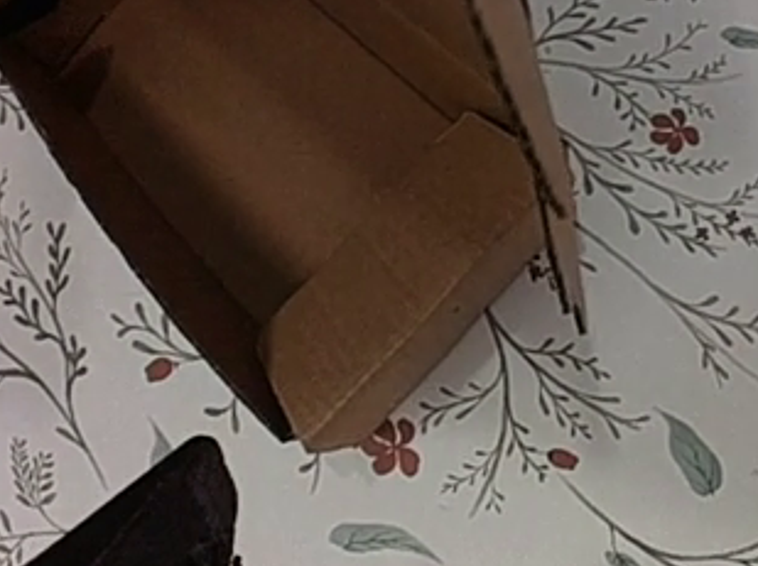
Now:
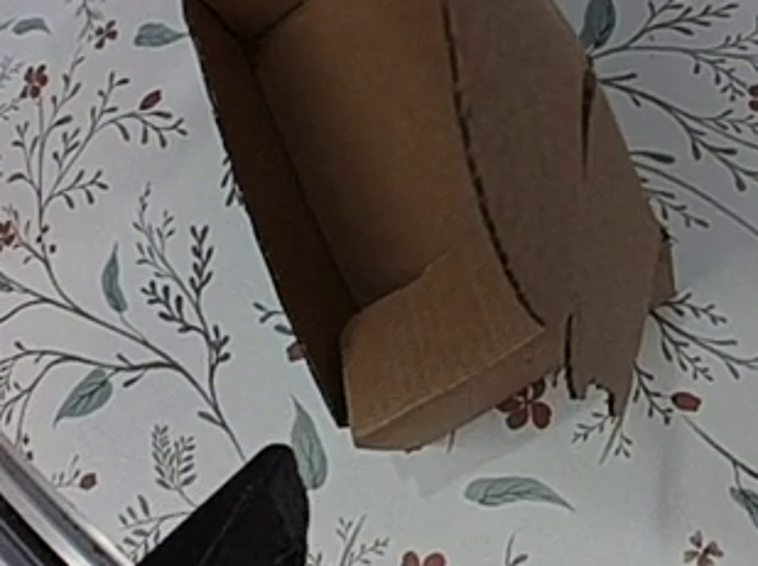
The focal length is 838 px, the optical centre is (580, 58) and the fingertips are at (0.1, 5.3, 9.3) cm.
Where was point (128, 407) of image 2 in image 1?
out of view
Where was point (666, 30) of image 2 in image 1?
[564, 42]
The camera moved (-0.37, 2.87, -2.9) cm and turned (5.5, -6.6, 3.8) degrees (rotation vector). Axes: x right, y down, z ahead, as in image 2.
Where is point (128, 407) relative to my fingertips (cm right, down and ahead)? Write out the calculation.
In image 1: out of view, so can't triangulate
Estimated depth ≈ 25.3 cm
Right of the camera ≈ -16.2 cm
Down from the camera ≈ 12.6 cm
From the fingertips = (right, down, depth) - fingertips = (-16.2, 12.6, 25.3) - (0.1, 5.3, 9.3) = (-16.3, 7.3, 16.0) cm
Between the fingers? no
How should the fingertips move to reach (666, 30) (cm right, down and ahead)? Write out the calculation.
In image 1: (564, 42)
Lens distortion: small
Corrected for the turn = (564, 42) rotated by (-5.5, 6.6, -3.8) degrees = (663, 121)
Disparity in y = 121 - 30 = 91 px
Pixels from centre = 121 - 58 = 63 px
Depth = (focal length * move down - pixels from centre * move ahead) / disparity = (838 * 2.87 - 63 * (-2.9)) / 91 = (2405.06 - (-182.7)) / 91 = 2587.76 / 91 = 28.4 cm
Right of the camera = (x - centre x) * depth / focal length = (666 - 580) * 28.4 / 838 = 2.9 cm
Down from the camera = (y - centre y) * depth / focal length = (30 - 58) * 28.4 / 838 = -0.9 cm
From the fingertips = (right, down, depth) - fingertips = (2.9, -0.9, 28.4) - (0.1, 5.3, 9.3) = (2.8, -6.2, 19.1) cm
Between the fingers? no
